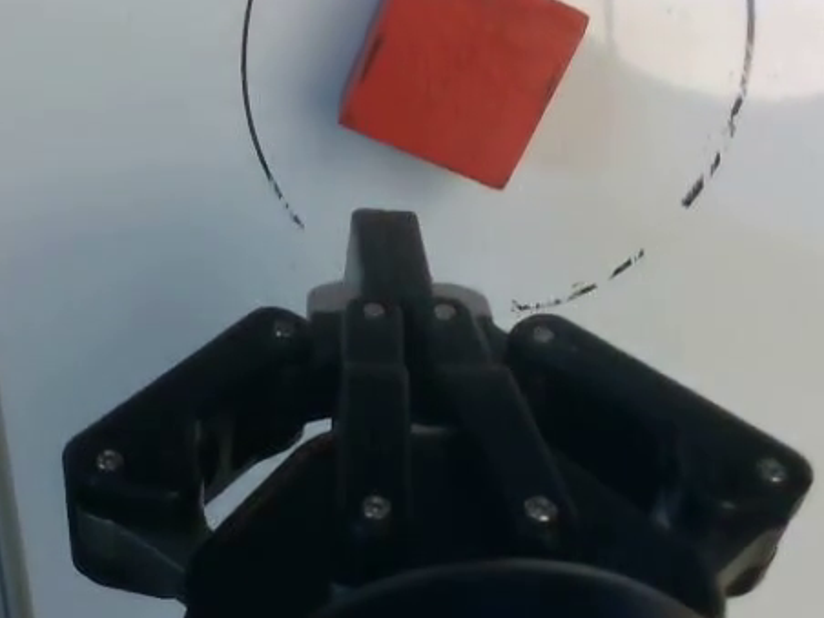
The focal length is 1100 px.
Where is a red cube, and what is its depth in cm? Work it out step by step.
Position in the image: (469, 50)
Opposite edges: (371, 29), (547, 102)
Size in the image = √((547 − 371)² + (102 − 29)²) = 191 px
True size ≈ 5.4 cm
Depth = focal length × true size ÷ size in the image = 1100 × 5.4 ÷ 191 = 31.1 cm
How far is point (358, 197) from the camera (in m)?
0.36
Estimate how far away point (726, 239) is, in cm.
35.9
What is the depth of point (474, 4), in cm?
30.5
